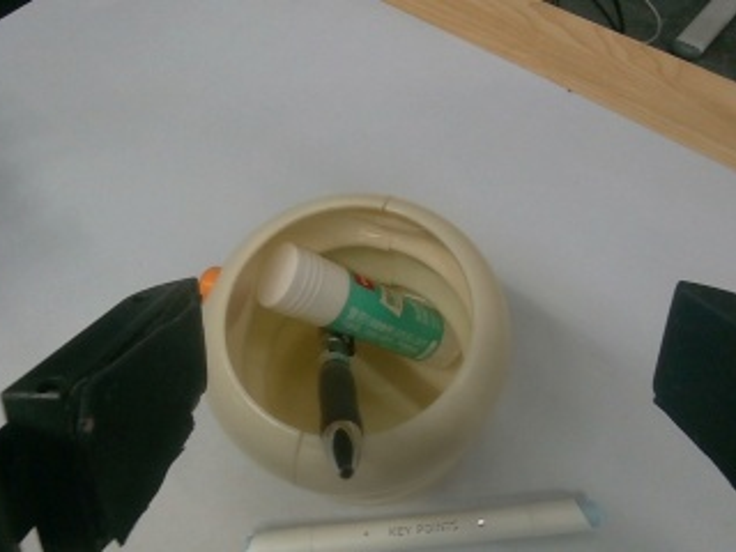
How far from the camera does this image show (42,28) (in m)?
0.397

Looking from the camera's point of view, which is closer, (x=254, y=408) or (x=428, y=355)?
(x=254, y=408)

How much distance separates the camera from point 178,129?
0.334m

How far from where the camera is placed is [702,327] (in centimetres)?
7.8

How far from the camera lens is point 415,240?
0.195m

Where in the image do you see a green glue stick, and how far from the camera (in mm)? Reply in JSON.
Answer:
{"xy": [357, 302], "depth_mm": 193}

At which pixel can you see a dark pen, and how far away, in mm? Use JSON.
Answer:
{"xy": [336, 403], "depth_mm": 136}

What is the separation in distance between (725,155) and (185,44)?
38.4 centimetres

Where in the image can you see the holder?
(357,346)

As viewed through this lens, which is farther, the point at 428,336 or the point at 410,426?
the point at 428,336

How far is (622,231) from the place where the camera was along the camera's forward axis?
0.893 feet

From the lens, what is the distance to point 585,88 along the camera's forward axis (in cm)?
35.0

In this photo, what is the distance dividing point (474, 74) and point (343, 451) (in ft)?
0.961

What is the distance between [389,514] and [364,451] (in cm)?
9.5

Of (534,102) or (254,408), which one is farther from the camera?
(534,102)

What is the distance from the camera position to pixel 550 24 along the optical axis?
38.2cm

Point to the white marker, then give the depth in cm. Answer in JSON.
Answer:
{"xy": [422, 530], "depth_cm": 20.4}

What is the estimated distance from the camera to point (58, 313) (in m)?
0.277

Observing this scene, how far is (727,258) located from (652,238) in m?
0.039

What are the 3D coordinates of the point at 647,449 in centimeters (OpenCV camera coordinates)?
(12.6, 7.8, 22.0)

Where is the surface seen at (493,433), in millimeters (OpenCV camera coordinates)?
(58, 73, 229)
